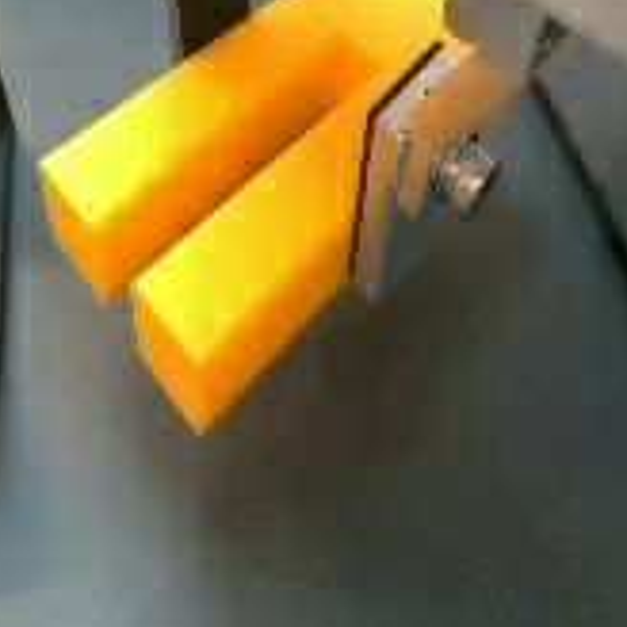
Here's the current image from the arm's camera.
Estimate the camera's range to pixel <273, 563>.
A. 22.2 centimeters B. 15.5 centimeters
B.
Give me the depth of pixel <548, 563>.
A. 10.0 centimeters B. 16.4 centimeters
B.
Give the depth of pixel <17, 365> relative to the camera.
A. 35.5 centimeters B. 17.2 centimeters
B.
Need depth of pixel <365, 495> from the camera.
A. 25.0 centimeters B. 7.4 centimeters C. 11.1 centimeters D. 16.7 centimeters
D.
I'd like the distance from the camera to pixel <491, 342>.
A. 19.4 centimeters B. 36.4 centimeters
A.
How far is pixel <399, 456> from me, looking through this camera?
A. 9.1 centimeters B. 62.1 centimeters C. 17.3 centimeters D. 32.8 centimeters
C.
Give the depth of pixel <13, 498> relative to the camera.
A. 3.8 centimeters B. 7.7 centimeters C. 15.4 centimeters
C.
